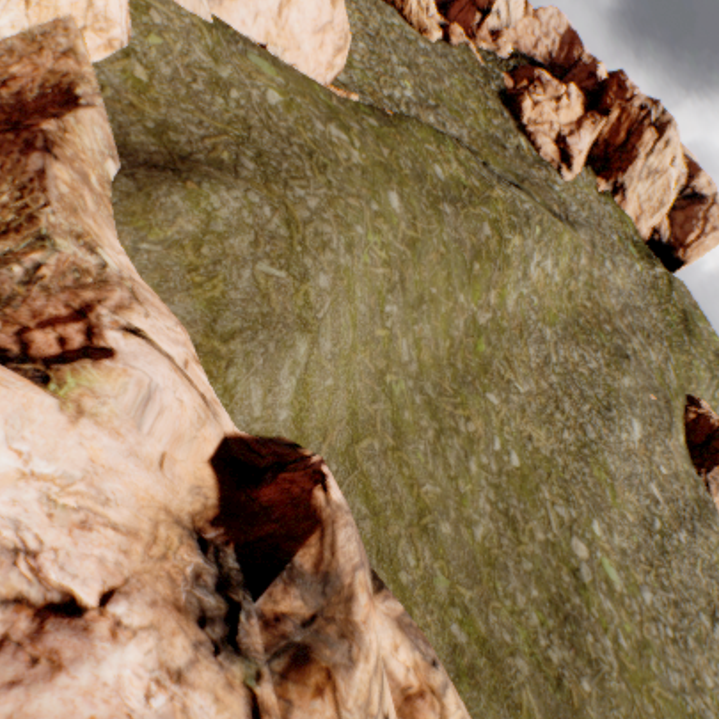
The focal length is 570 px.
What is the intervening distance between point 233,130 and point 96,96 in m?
5.83

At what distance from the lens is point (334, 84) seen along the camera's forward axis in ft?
141

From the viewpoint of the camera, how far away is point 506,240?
1462 inches

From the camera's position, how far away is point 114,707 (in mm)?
7287

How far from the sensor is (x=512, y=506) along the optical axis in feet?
89.3

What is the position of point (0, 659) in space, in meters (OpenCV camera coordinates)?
(-4.65, 3.91, 7.05)

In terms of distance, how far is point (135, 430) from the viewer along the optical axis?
1184cm

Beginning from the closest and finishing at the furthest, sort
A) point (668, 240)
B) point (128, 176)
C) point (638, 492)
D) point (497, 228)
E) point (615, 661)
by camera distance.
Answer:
point (128, 176) → point (615, 661) → point (497, 228) → point (638, 492) → point (668, 240)

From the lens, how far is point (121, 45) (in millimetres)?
19643

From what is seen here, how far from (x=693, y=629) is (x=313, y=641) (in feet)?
103

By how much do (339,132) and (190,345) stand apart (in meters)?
15.7

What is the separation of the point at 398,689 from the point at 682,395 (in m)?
56.5

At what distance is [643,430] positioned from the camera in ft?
148

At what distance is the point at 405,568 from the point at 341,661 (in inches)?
329

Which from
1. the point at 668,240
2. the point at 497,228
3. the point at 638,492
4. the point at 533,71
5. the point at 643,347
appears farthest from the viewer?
the point at 668,240

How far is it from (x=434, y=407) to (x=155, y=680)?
62.7 feet

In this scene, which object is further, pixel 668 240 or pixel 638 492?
pixel 668 240

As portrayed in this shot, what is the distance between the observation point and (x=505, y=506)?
26768 mm

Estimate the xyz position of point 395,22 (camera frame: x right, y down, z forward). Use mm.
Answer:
(3423, -32392, 57270)

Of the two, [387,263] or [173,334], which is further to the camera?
[387,263]

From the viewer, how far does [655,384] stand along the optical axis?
53177 millimetres

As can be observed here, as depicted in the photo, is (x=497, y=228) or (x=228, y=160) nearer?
(x=228, y=160)

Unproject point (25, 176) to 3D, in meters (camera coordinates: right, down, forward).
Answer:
(-7.52, -4.07, 12.96)
